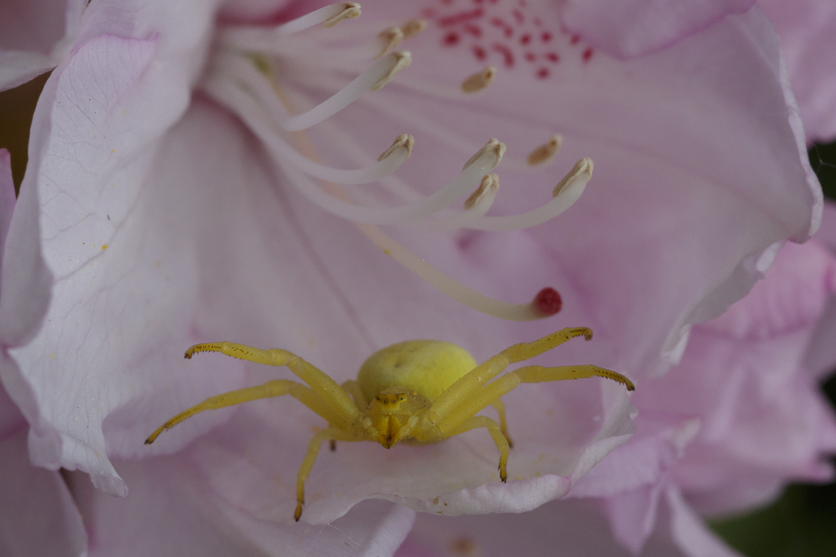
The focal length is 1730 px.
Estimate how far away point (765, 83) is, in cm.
8.2
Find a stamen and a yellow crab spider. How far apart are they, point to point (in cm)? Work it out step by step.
Stamen: pixel (403, 210), depth ≈ 8.7 cm
Yellow crab spider: pixel (401, 391), depth ≈ 8.2 cm
Offset in the image plane ≈ 0.9 cm
Depth offset = 8.7 − 8.2 = 0.5 cm
Total distance = √(offset in the image plane² + depth offset²) = √(0.9² + 0.5²) = 1.0 cm
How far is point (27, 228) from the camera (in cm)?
7.2
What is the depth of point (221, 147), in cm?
9.3
